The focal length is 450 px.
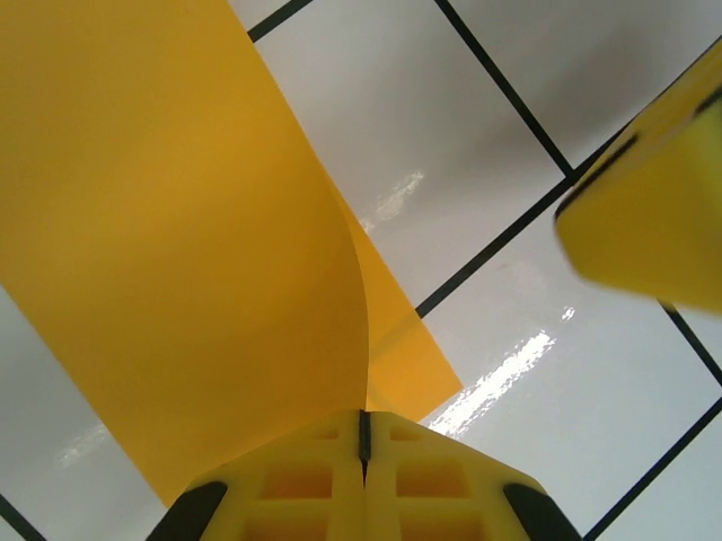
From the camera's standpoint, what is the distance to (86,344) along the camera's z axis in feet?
0.42

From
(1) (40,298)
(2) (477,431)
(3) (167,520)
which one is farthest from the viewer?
(2) (477,431)

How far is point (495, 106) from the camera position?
0.15 m

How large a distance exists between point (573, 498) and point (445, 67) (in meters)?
0.15

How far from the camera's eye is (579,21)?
0.15 meters

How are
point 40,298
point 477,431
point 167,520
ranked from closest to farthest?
point 167,520 < point 40,298 < point 477,431

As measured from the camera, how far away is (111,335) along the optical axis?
0.13 metres

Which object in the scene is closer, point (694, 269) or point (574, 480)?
point (694, 269)

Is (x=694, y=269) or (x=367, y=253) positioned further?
(x=367, y=253)

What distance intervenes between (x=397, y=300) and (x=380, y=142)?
0.166ft

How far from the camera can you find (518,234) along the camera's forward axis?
15.0cm

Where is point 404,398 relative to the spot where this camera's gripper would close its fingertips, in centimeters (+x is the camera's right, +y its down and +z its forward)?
(1.3, 0.6, 4.9)

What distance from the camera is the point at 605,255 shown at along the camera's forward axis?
3.28 inches

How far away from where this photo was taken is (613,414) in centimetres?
15.5

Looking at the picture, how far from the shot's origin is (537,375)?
0.15 meters

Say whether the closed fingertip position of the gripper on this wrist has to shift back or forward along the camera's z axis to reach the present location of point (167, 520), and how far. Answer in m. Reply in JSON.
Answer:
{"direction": "back", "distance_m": 0.039}

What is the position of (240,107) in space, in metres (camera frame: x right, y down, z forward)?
(-0.036, -0.050, 0.135)

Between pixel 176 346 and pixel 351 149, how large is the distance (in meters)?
0.08

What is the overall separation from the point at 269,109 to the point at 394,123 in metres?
0.04

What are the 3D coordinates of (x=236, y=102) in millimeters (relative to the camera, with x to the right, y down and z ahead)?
(-37, -52, 135)

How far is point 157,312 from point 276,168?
0.06 metres

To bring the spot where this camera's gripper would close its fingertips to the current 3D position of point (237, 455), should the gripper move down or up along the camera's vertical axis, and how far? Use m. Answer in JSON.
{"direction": "down", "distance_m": 0.021}

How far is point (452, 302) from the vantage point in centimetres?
14.6

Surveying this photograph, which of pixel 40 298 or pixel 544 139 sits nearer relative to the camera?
pixel 40 298

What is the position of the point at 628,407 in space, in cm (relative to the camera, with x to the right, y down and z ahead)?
(9.6, 4.8, 15.6)

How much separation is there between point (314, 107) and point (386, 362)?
8.3 cm

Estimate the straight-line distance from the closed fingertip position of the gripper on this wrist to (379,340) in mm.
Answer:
50
